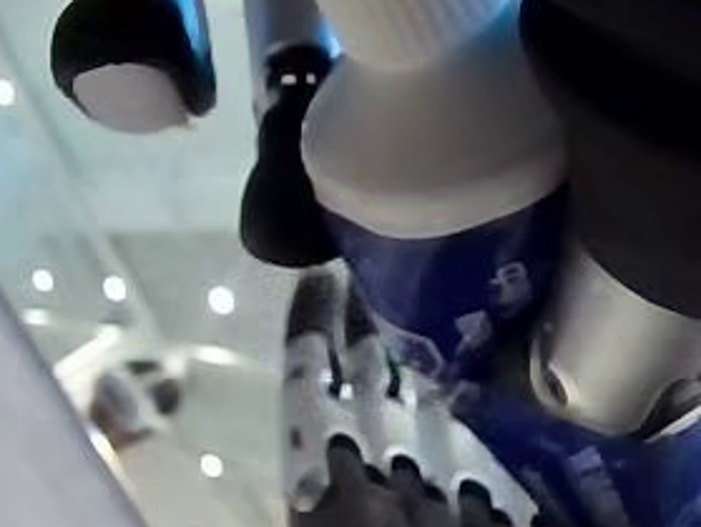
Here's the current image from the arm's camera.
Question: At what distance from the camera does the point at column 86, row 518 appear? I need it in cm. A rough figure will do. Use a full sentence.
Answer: The camera sees the point at column 86, row 518 at a depth of 54 cm.

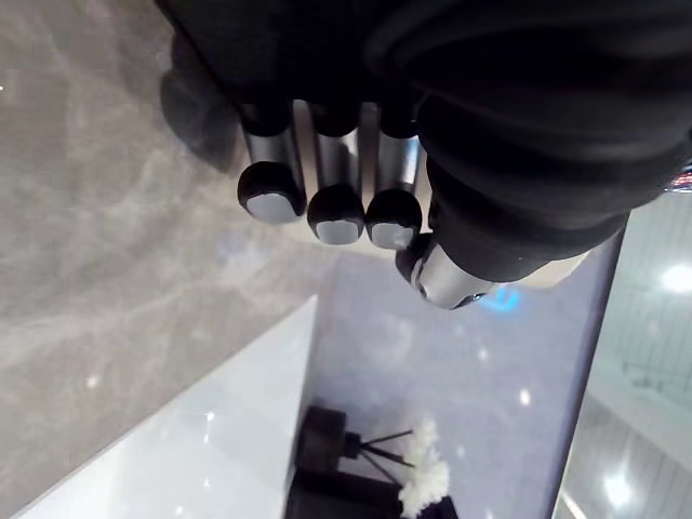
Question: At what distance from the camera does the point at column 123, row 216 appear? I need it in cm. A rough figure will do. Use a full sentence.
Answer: The camera sees the point at column 123, row 216 at a depth of 10 cm.

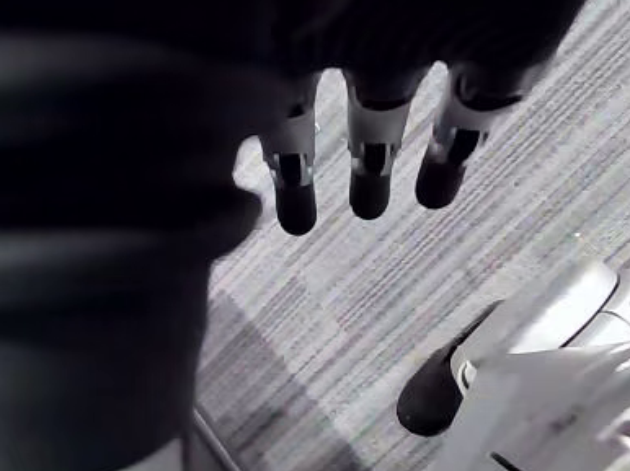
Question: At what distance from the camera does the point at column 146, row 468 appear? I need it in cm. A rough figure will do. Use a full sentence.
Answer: The camera sees the point at column 146, row 468 at a depth of 7 cm.

